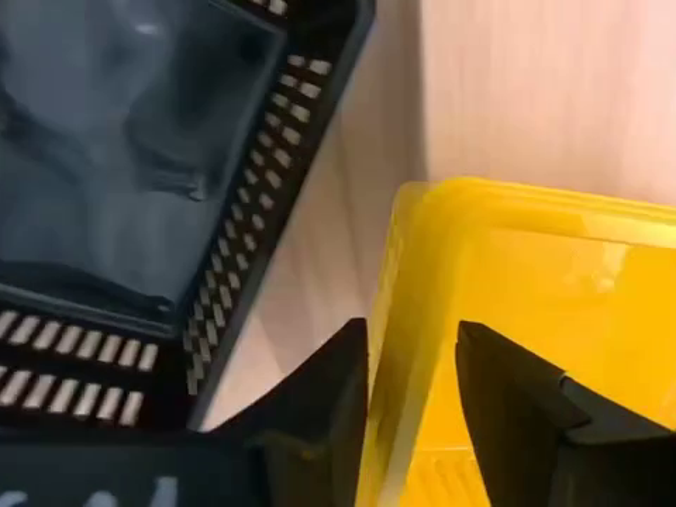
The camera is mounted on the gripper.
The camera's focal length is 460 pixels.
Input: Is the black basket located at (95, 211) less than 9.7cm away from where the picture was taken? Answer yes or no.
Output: No
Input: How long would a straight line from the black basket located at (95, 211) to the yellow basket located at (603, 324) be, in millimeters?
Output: My estimate is 214mm.
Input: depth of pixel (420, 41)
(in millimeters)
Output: 169mm or so.
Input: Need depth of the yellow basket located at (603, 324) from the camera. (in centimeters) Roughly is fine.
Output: About 19cm from the camera.
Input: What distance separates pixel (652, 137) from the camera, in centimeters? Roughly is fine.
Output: Around 20cm.
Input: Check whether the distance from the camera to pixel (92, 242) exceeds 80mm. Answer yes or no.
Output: Yes
